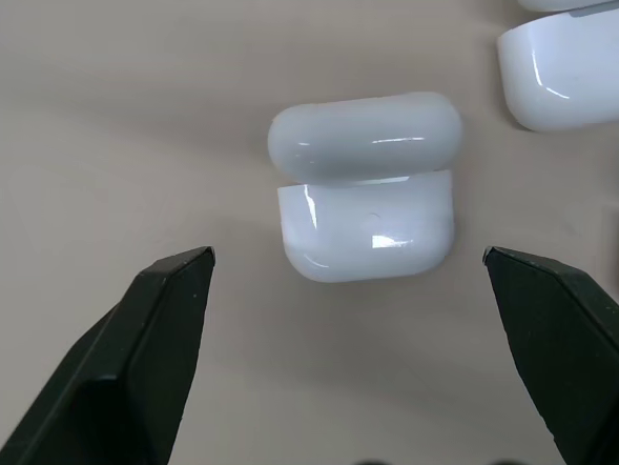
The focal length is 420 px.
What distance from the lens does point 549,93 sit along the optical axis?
0.104m

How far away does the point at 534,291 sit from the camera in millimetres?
81

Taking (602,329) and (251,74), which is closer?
(602,329)

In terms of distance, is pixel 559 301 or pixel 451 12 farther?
pixel 451 12

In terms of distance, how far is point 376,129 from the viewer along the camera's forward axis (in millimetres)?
104

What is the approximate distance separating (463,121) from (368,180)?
0.118 ft

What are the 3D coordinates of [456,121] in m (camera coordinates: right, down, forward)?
(0.037, -0.028, 0.103)

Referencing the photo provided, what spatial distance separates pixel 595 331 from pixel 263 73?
0.332 ft

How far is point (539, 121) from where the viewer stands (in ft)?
0.356

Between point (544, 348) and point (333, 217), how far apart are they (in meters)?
0.056

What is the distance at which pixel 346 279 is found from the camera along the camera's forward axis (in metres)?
0.113

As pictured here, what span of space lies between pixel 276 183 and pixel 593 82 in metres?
0.085

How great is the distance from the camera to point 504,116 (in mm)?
117

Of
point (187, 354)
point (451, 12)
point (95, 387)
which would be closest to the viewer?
point (95, 387)

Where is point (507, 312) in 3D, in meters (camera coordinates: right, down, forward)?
(0.044, 0.018, 0.091)

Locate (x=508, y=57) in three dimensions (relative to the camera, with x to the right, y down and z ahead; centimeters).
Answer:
(5.2, -4.6, 10.8)

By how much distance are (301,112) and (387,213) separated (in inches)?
1.33

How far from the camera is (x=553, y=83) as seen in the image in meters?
0.103

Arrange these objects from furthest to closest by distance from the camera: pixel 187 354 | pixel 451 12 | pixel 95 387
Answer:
pixel 451 12
pixel 187 354
pixel 95 387

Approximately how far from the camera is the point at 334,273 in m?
0.111

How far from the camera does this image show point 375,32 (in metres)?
0.116

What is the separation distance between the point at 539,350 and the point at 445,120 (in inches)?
2.25

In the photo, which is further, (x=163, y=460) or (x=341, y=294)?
(x=341, y=294)
